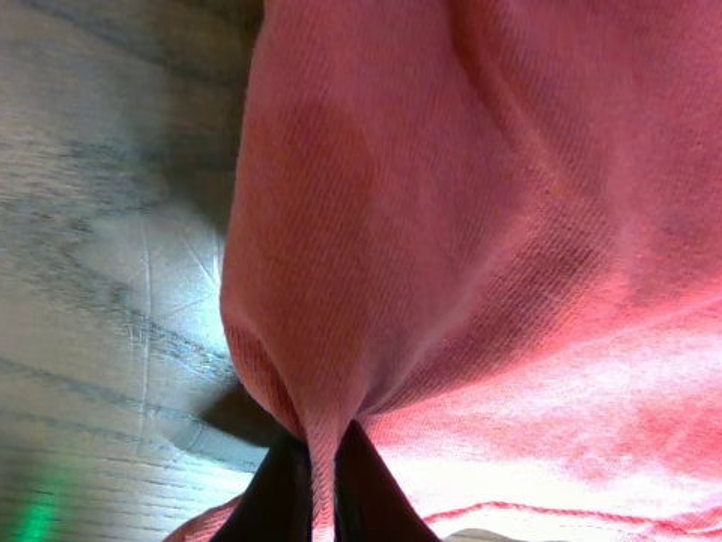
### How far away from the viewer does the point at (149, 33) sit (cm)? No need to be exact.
7 cm

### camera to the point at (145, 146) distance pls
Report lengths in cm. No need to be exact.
8 cm

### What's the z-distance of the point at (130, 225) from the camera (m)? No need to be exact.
0.09 m

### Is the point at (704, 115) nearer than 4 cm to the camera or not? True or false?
false

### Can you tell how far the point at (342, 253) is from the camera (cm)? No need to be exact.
9 cm

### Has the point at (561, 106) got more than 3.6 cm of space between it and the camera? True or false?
true

